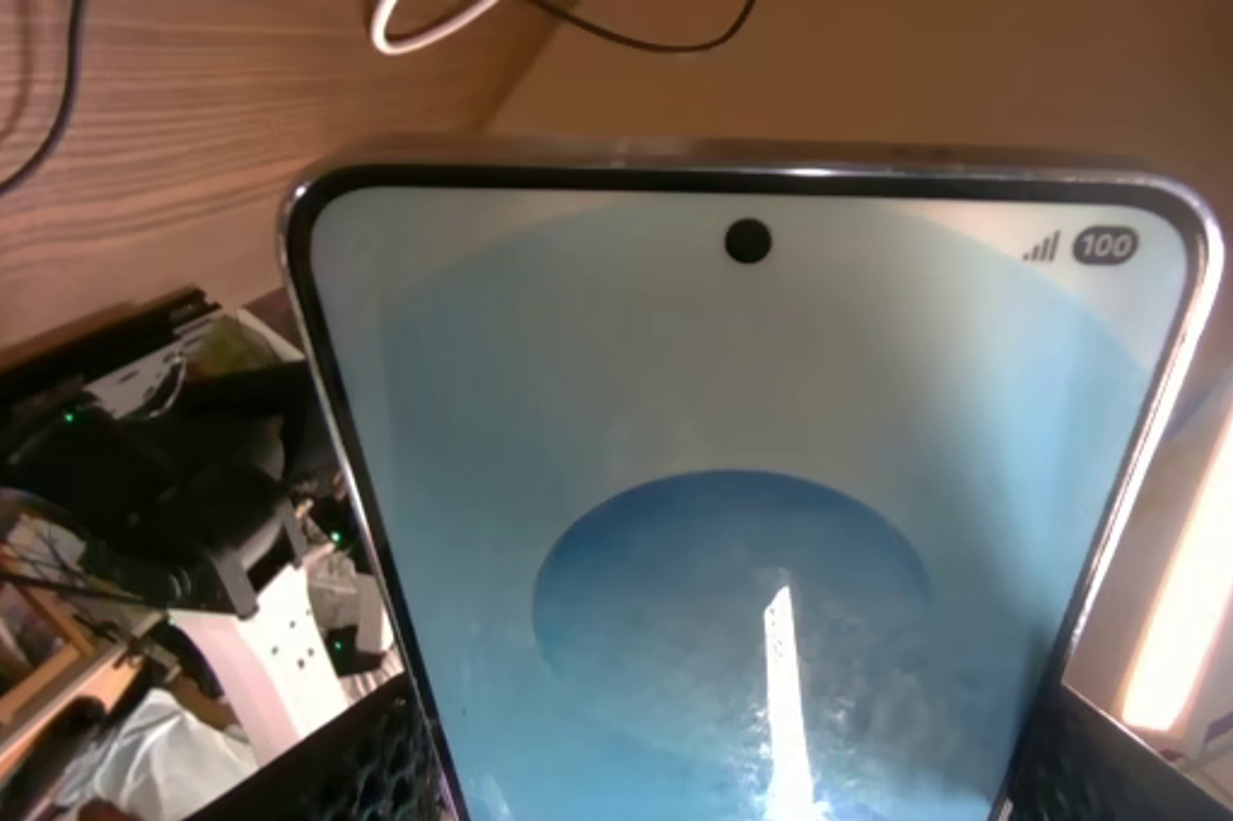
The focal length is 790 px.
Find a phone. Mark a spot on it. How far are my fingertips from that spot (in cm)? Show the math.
Where the fingertips would meet: at (722, 713), depth ≈ 9.5 cm
Phone: at (746, 394), depth ≈ 6.5 cm
Ahead = object depth − fingertip depth = 6.5 − 9.5 = -3.0 cm
Right of the fingertips ≈ 0.2 cm
Down from the fingertips ≈ -3.7 cm
Distance = √(ahead² + right² + down²) = √((-3.0)² + 0.2² + (-3.7)²) = 4.8 cm
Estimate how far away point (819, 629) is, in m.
0.08
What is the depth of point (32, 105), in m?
0.29
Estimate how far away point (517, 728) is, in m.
0.08
